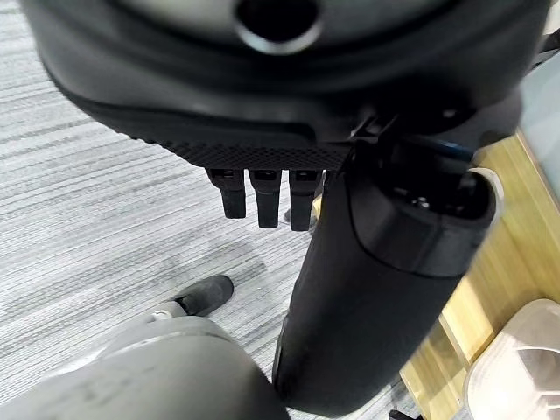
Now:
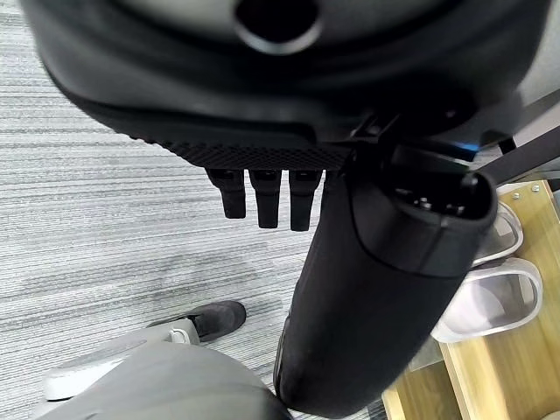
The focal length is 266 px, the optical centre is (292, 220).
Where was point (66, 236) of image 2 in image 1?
[30, 253]
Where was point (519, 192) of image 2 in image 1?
hidden
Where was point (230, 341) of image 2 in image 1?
[224, 312]
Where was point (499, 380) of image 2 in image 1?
[471, 285]
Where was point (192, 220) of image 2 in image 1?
[155, 207]
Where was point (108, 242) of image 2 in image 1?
[74, 249]
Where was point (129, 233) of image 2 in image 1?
[92, 234]
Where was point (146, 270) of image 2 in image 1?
[121, 267]
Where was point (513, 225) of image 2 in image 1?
hidden
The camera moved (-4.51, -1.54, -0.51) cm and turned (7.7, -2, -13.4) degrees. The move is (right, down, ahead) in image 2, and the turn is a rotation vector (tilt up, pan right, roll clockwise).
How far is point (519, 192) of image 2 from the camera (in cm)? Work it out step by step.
In image 1: hidden, so can't triangulate
Estimated depth ≈ 42.9 cm
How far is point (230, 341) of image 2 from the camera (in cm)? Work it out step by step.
In image 1: (224, 312)
Lens distortion: small
With the camera's turn undone = (224, 312) rotated by (-7.7, 2, 13.4) degrees = (206, 334)
Disparity in x = 206 - 230 = -24 px
Pixels from centre = 206 - 292 = -86 px
Depth = (focal length × move right - pixels from centre × move ahead) / disparity = (266 × (-4.51) - (-86) × (-0.51)) / (-24) = (-1199.66 - 43.86) / (-24) = -1243.52 / (-24) = 51.8 cm
